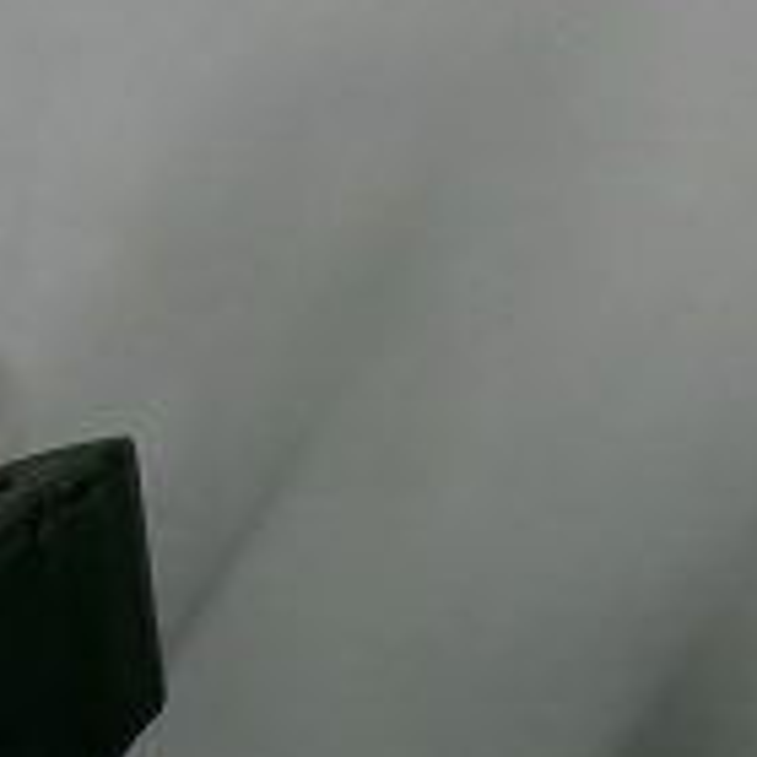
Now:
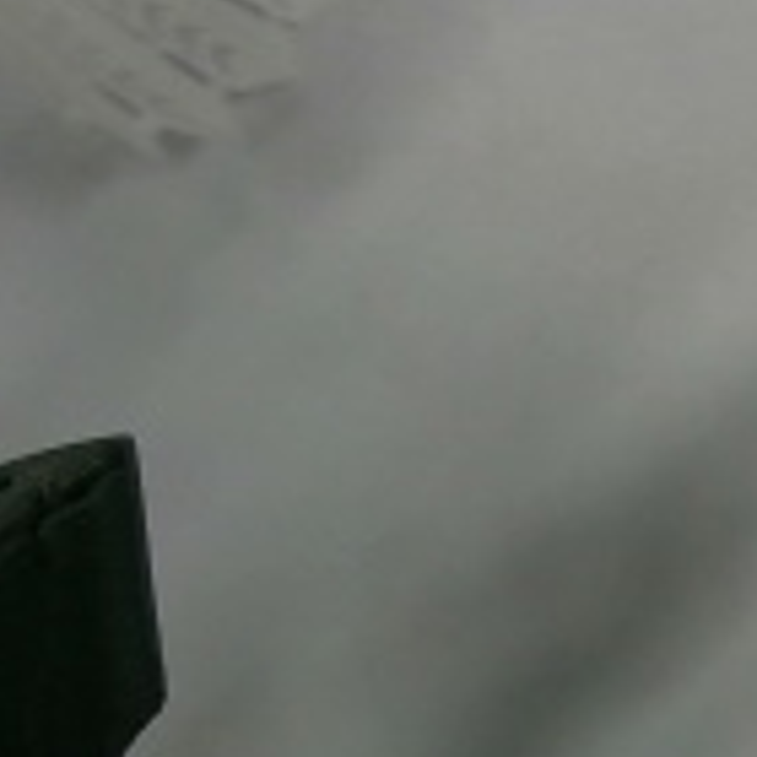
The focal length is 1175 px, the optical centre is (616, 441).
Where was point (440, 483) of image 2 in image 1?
[405, 8]
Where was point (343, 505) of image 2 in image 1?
[334, 40]
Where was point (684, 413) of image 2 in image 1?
out of view
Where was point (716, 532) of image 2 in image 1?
out of view
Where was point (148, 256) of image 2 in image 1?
out of view
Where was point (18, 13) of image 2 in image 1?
out of view
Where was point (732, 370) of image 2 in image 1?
out of view
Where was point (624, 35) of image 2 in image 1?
out of view
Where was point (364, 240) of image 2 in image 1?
out of view
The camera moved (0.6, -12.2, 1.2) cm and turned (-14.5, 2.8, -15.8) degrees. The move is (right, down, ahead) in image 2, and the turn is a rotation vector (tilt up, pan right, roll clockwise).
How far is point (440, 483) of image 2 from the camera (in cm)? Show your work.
Same point in image 1: (405, 8)
Lens distortion: small
With the camera's turn undone = (405, 8) rotated by (14.5, -2.8, 15.8) degrees = (501, -435)
Disparity in y = -435 - 483 = -918 px
Pixels from centre = -435 - 441 = -876 px
Depth = (focal length · move down - pixels from centre · move ahead) / disparity = (1175 · (-12.2) - (-876) · 1.2) / (-918) = (-14335 - (-1051.2)) / (-918) = -13283.8 / (-918) = 14.5 cm
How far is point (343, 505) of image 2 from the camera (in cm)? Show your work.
Same point in image 1: (334, 40)
Lens distortion: small
With the camera's turn undone = (334, 40) rotated by (14.5, -2.8, 15.8) degrees = (412, -421)
Disparity in y = -421 - 505 = -926 px
Pixels from centre = -421 - 441 = -862 px
Depth = (focal length · move down - pixels from centre · move ahead) / disparity = (1175 · (-12.2) - (-862) · 1.2) / (-926) = (-14335 - (-1034.4)) / (-926) = -13300.6 / (-926) = 14.4 cm
